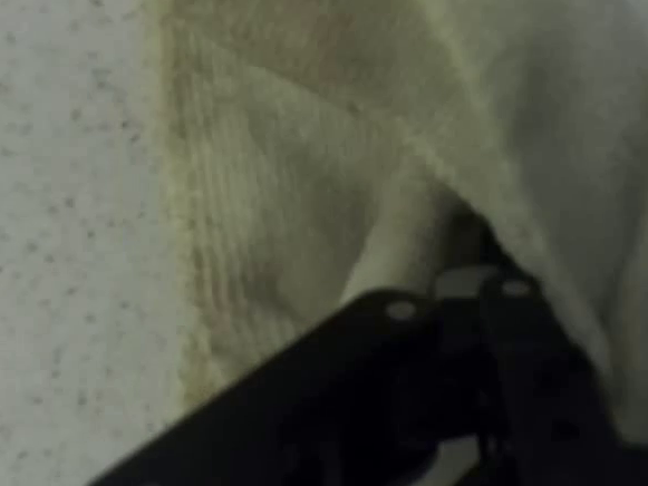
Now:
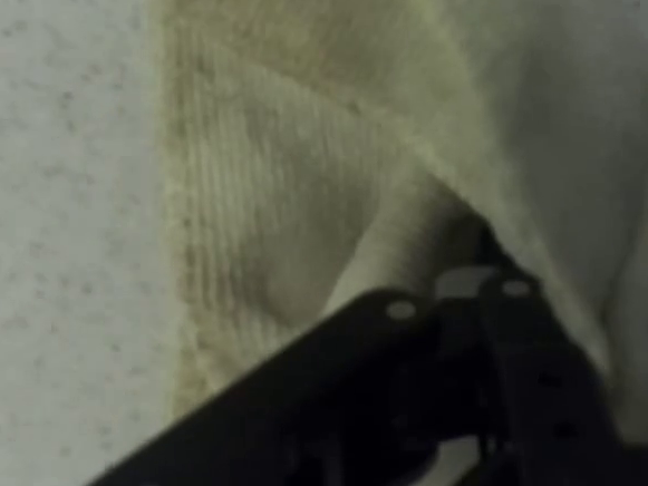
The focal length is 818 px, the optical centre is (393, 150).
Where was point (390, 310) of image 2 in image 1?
on the gripper
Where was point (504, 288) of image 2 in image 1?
on the gripper
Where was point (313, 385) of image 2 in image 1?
on the gripper
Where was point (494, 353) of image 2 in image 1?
on the gripper
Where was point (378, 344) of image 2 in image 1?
on the gripper
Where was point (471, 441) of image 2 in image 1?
on the gripper
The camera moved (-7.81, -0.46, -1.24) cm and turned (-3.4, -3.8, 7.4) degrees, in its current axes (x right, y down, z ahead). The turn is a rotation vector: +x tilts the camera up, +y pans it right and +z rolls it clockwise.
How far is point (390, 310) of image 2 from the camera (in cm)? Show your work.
In image 1: it moves with the camera, so can't triangulate
Estimated depth ≈ 11.9 cm
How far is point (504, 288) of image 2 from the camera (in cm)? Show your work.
In image 1: it moves with the camera, so can't triangulate
Estimated depth ≈ 12.7 cm
